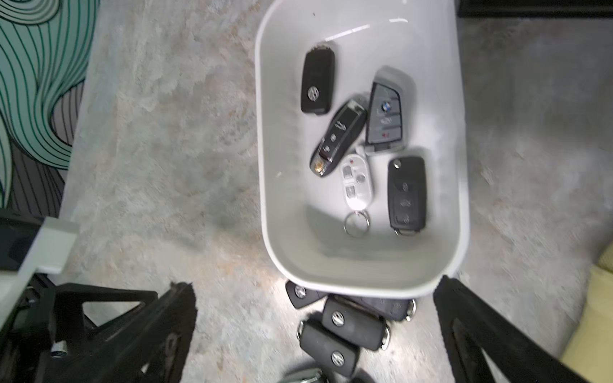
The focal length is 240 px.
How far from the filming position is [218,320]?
0.309 m

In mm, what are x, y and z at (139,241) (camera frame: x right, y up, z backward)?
(-253, -71, -375)

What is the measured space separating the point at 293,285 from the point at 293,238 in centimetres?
4.8

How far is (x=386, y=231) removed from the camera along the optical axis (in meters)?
0.233

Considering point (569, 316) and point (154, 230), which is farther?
point (154, 230)

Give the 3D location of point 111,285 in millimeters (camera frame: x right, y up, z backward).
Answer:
(-308, -138, -393)

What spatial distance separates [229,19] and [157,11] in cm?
15.8

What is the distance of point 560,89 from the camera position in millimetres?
191

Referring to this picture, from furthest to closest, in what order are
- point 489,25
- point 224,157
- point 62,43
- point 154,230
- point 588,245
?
point 62,43 → point 154,230 → point 224,157 → point 489,25 → point 588,245

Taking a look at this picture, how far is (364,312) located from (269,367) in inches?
5.37

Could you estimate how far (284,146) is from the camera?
258mm

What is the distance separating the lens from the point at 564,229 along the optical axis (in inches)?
7.30

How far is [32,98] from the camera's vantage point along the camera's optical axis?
17.18 inches

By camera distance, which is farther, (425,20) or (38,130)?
(38,130)

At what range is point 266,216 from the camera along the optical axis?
0.765 ft

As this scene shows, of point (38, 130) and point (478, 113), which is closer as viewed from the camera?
point (478, 113)

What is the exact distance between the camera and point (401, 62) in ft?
0.760

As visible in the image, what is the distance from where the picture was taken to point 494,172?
205mm

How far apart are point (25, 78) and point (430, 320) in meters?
0.684

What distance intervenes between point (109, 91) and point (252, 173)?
34.2 cm

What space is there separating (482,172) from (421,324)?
139 mm

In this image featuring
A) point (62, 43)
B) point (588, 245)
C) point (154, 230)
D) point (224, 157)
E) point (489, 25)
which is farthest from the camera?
point (62, 43)

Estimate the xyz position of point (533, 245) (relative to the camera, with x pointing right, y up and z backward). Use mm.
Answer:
(183, -40, -192)
